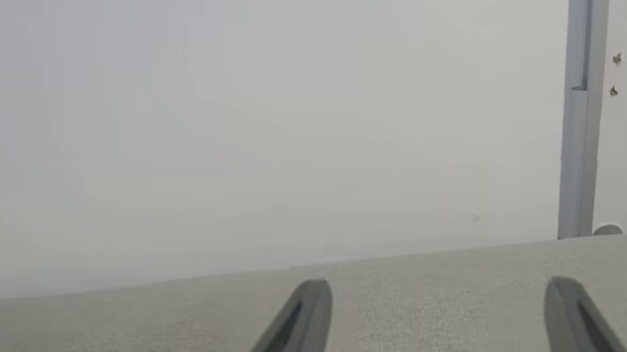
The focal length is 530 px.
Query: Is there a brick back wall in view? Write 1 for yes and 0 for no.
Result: 0
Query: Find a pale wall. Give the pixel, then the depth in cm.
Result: <170, 31>, 55 cm
